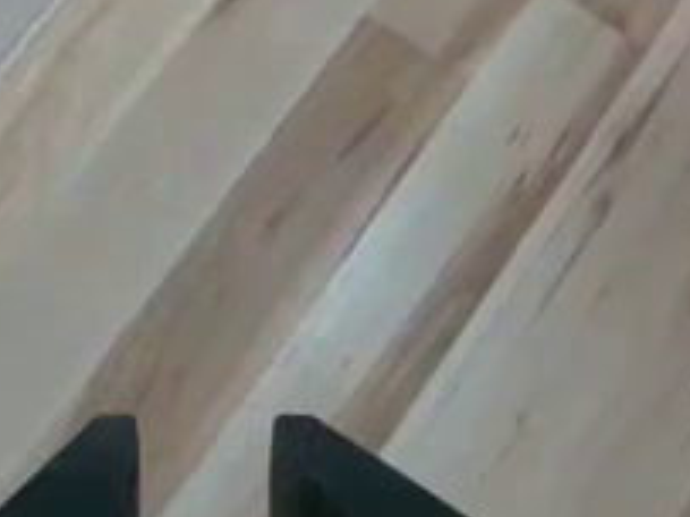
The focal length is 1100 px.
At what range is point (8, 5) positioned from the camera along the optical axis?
368mm

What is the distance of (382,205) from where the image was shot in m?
0.381

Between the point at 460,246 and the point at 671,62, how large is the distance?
107 mm

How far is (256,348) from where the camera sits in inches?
14.07

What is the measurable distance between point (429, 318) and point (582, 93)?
10.1cm

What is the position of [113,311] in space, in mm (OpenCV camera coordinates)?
(-75, 17, 349)

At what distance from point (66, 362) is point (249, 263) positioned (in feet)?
0.225

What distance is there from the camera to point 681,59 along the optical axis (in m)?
0.423

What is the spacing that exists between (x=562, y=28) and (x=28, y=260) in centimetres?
20.7

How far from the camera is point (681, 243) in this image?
0.403 m

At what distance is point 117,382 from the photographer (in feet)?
1.126

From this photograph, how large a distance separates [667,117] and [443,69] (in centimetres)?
8.0

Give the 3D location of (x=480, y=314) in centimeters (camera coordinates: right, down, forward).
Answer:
(4.2, 1.9, 37.9)

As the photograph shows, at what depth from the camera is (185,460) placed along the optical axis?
34.2cm

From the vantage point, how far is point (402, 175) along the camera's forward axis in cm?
38.6

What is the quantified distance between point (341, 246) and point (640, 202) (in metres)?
0.106

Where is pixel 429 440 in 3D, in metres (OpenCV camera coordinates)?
(0.025, 0.058, 0.363)

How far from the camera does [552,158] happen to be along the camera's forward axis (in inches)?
15.78
